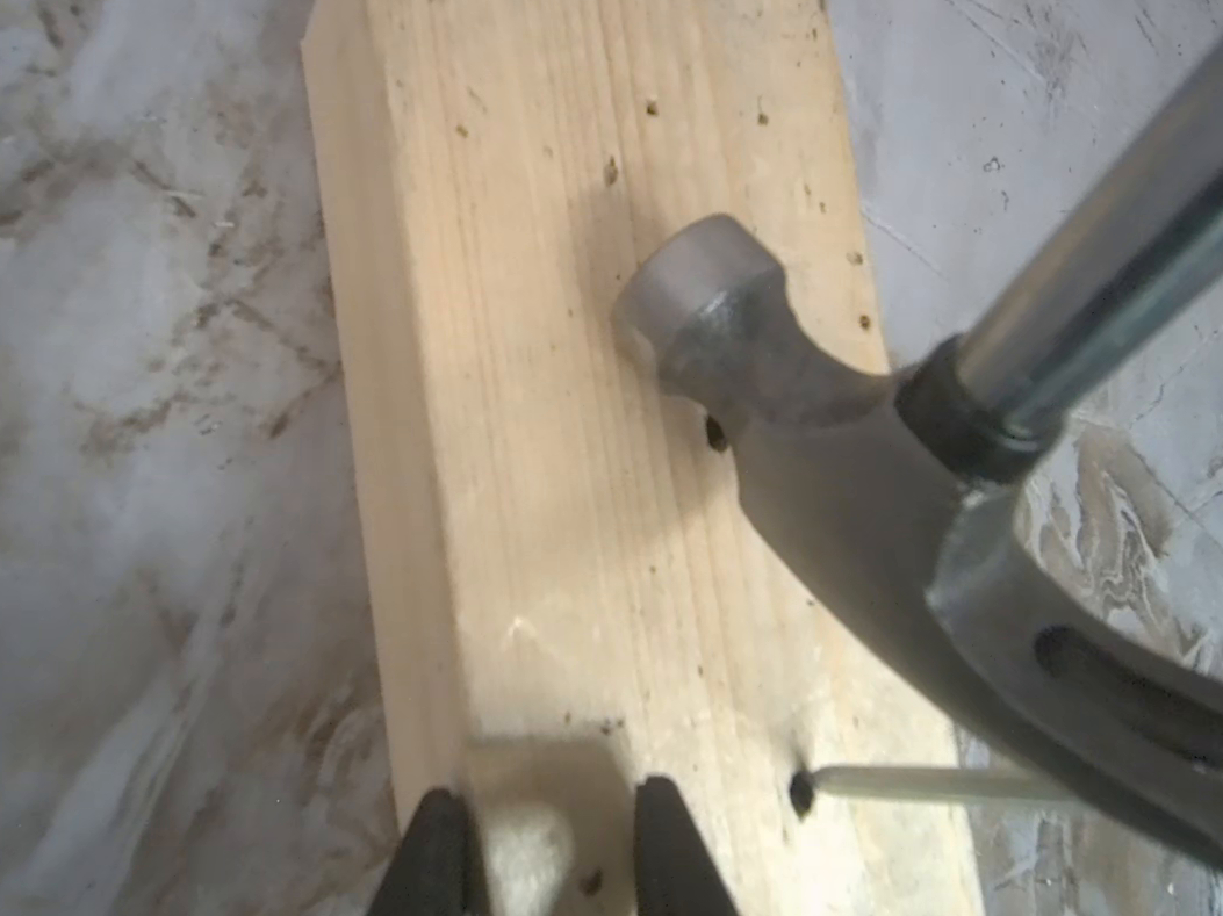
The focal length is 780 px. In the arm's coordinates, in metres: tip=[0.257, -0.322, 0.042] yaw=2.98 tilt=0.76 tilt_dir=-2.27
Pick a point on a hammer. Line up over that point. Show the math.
Hammer: at (1098, 288)
Going straight down, the gripper lands at: (546, 823)
Error right in the picture ≈ 0.017 m
Error up in the picture ≈ 0.049 m
Picture right, in the arm's axes = (cos(yaw), sin(yaw)) = (cos(2.98), sin(2.98)) = (-0.987, 0.161)
Picture up, in the arm's axes = (-sin(yaw), cos(yaw)) = (-0.161, -0.987)
Move = error right × picture right + error up × picture up = 0.017 × (-0.987, 0.161) + 0.049 × (-0.161, -0.987) = (-0.025, -0.046) m
Target = tip + move = (0.257, -0.322) + (-0.025, -0.046) = (0.232, -0.368) m
Length of the move = √((-0.025)² + (-0.046)²) = 0.052 m
Lined up before the move (within 0.02 m)? 0.052 ≥ 0.02, so no
